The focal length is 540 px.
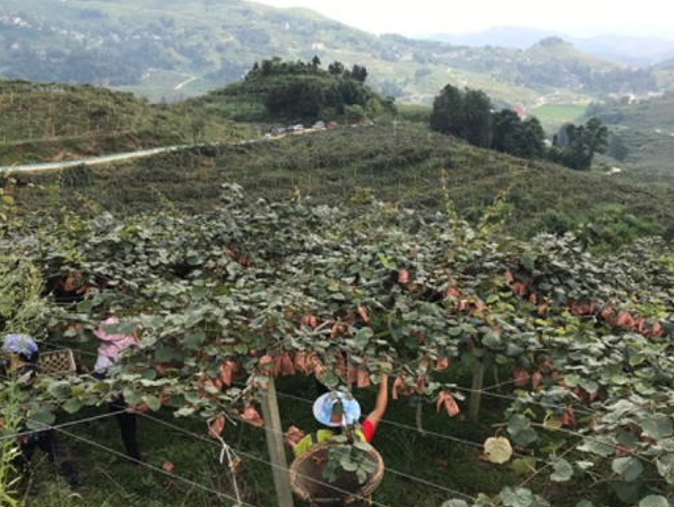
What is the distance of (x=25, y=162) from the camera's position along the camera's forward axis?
114 ft

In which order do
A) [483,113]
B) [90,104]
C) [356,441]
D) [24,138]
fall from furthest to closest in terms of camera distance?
[483,113], [90,104], [24,138], [356,441]

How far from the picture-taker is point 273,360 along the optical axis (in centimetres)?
315

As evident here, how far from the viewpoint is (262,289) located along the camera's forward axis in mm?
4012

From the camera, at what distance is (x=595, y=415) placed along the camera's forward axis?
271cm

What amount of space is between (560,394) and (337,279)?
1999 millimetres

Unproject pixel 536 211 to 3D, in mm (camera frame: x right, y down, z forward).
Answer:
(12203, -2575, 33395)

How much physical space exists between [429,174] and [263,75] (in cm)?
4003

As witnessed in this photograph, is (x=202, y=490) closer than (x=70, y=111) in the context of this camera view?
Yes

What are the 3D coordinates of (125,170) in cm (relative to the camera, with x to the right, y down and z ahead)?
(-1374, -539, 3467)

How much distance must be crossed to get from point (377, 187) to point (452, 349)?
35.1m

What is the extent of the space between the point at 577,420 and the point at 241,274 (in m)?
2.73

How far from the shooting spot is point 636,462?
7.56ft

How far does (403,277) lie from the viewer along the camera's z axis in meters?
4.17

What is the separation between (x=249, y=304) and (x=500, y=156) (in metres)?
45.3

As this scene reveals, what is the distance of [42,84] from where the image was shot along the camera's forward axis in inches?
1891

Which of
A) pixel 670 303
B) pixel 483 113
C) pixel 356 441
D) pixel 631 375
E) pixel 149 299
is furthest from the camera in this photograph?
pixel 483 113

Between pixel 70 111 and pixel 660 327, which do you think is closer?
pixel 660 327

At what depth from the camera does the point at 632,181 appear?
195 feet

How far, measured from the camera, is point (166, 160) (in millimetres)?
37499

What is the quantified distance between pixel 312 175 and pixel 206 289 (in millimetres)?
35659

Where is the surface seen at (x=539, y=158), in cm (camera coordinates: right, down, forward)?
(2069, -971, 5600)

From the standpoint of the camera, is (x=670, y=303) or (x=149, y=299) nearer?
(x=149, y=299)
